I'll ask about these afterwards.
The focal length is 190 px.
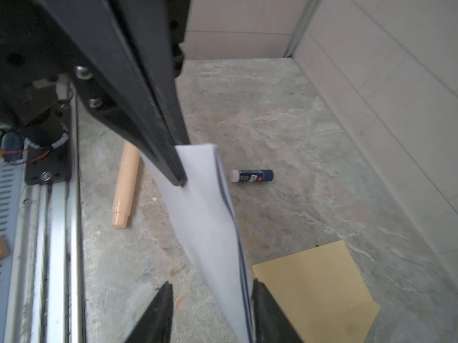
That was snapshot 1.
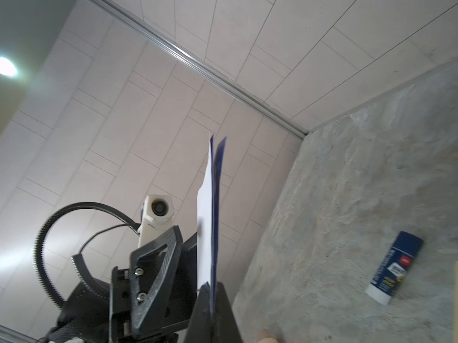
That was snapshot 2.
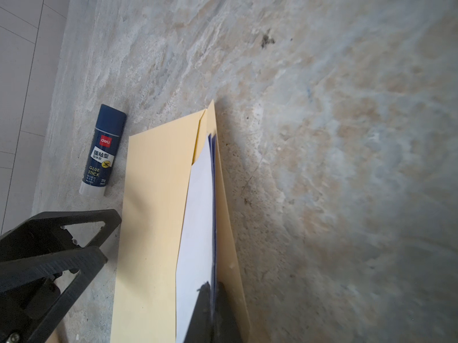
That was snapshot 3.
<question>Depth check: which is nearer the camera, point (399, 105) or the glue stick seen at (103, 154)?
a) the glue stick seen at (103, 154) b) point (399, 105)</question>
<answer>b</answer>
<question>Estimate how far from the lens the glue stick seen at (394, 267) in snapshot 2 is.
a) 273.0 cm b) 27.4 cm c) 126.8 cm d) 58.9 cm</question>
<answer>b</answer>
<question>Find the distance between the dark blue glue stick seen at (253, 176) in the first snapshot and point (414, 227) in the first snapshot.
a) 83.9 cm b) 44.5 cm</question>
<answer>b</answer>
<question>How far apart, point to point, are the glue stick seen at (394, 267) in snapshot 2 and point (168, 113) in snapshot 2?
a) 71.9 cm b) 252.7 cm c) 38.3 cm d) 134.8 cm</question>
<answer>a</answer>
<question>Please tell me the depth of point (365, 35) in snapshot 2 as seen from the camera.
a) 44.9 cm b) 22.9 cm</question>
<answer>a</answer>
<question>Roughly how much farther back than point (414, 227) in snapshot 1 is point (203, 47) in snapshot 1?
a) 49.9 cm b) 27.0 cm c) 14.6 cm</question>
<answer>c</answer>
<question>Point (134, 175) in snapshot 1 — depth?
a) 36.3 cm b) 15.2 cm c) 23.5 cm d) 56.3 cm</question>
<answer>a</answer>
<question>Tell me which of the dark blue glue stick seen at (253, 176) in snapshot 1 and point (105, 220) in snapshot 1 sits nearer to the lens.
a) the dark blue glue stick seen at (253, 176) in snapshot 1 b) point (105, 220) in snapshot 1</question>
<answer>b</answer>
